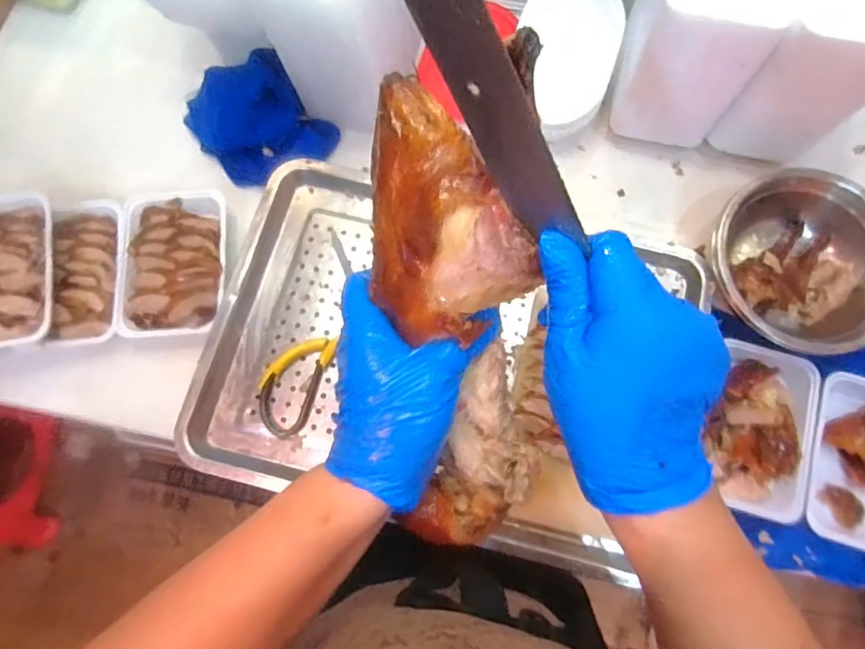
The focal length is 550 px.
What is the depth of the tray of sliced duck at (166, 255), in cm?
60.8
